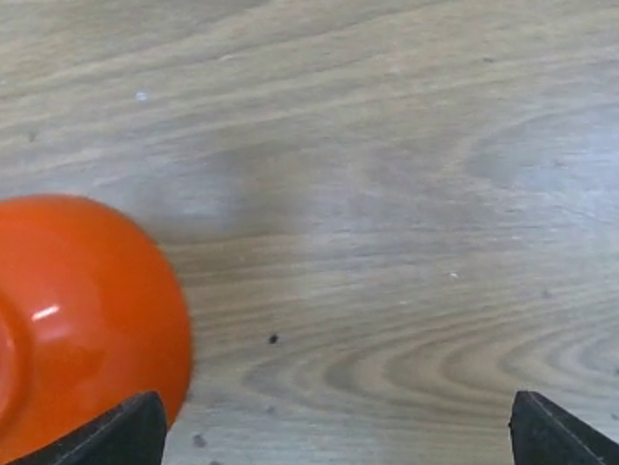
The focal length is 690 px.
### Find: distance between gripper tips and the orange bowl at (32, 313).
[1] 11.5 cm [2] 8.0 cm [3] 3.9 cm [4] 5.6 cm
[1]

